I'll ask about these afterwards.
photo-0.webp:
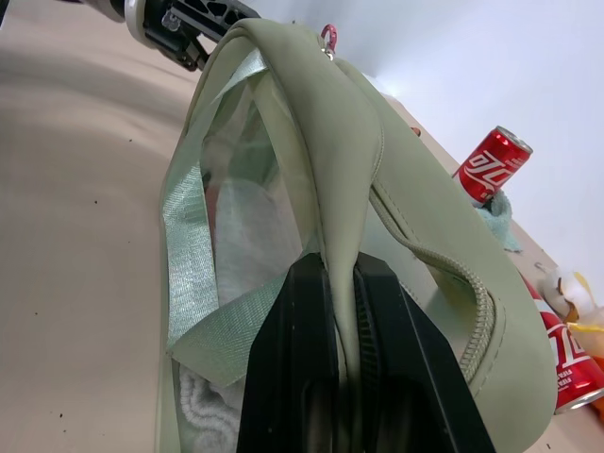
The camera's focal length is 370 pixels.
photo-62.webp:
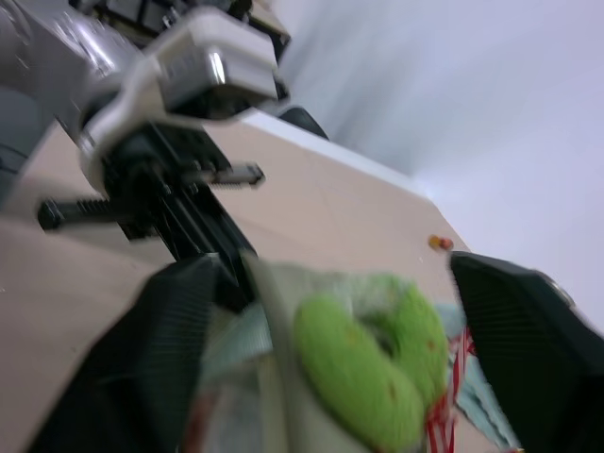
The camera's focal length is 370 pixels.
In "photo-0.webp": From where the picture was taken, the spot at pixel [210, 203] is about 21.9 cm away.
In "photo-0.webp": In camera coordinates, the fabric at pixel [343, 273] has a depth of 7.9 cm.
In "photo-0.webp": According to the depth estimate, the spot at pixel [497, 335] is 8.3 cm from the camera.
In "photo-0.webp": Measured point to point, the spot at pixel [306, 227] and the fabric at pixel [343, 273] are 2.7 cm apart.
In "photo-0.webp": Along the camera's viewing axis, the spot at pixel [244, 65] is 16.7 cm out.
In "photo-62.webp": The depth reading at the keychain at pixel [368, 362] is 10.9 cm.
